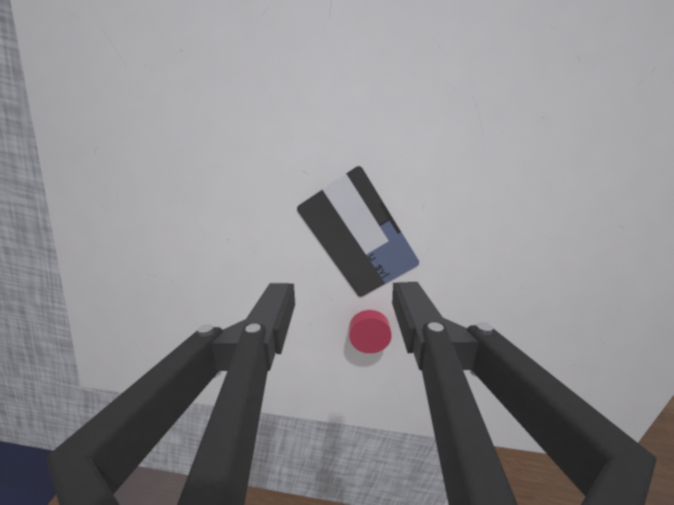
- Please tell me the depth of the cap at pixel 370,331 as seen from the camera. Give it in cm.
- 23.2 cm
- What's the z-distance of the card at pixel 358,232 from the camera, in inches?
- 8.5 in
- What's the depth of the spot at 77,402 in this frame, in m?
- 0.284 m
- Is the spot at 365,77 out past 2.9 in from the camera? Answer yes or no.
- yes
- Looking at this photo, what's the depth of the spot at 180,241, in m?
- 0.223 m
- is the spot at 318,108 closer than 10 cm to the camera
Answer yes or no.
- no
